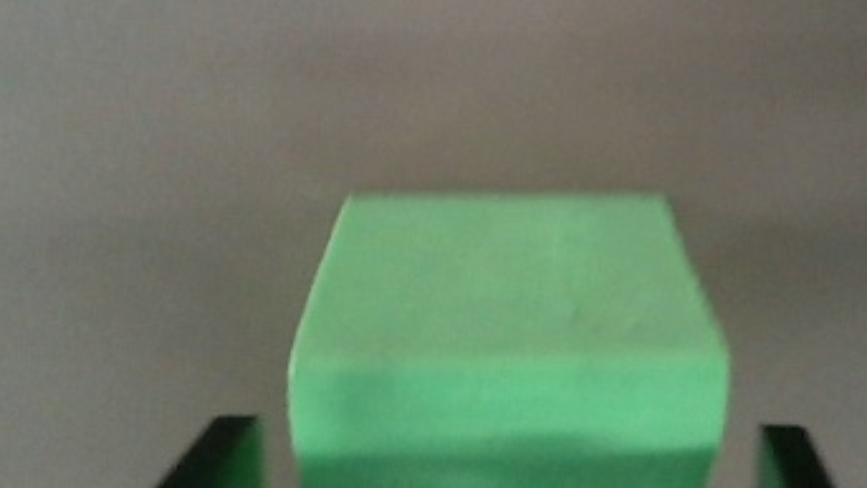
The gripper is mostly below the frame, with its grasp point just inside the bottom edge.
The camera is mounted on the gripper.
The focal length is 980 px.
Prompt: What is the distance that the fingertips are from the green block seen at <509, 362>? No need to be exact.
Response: The fingertips are 5 centimeters from the green block seen at <509, 362>.

